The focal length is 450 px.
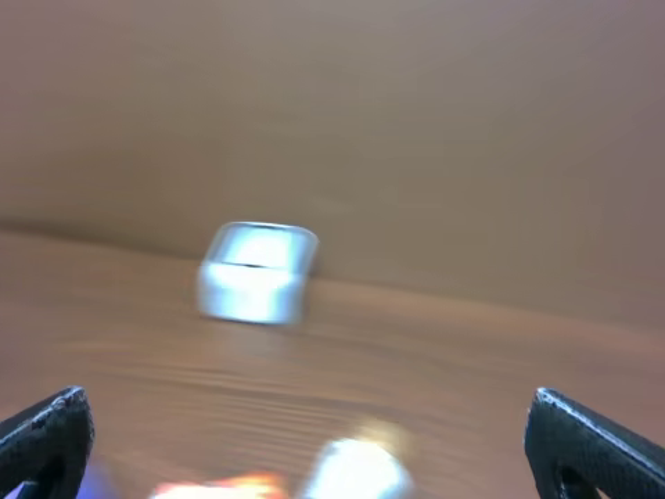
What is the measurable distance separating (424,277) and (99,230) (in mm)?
570

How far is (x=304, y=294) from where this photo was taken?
627mm

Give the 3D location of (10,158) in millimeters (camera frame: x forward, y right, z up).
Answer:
(785, -592, 167)

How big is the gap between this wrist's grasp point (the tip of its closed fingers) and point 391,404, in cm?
34.9

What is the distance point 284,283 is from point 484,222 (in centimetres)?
27.7

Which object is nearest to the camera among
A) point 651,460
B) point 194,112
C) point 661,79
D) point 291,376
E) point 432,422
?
point 651,460

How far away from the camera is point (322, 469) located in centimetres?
34.4

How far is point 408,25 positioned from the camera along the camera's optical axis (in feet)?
1.800

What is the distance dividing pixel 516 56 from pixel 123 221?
64.3 cm

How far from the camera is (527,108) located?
54.6 centimetres

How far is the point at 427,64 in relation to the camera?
55.8 cm

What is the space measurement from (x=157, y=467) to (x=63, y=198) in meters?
0.627

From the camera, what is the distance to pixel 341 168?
628 millimetres

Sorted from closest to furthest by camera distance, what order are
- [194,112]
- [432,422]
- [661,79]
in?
[432,422] < [661,79] < [194,112]

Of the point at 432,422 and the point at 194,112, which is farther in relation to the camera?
the point at 194,112

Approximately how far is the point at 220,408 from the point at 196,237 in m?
0.386

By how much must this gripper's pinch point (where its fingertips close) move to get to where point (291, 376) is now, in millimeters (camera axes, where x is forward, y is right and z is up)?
(358, -36, -94)

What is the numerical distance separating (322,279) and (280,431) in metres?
0.323

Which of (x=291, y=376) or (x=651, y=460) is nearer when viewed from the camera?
(x=651, y=460)

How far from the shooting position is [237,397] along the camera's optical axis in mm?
415

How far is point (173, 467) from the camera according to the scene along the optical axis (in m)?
0.334

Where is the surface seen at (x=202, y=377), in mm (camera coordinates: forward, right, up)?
(441, -129, -128)

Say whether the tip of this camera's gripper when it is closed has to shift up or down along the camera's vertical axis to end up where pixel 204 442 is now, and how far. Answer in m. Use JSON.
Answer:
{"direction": "down", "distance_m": 0.123}

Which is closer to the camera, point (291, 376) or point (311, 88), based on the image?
point (291, 376)

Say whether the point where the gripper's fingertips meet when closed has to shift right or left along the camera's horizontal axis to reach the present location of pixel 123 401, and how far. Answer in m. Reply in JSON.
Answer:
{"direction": "left", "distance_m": 0.185}

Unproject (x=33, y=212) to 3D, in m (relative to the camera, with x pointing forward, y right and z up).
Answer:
(0.812, -0.564, 0.069)

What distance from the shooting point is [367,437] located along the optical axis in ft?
1.243
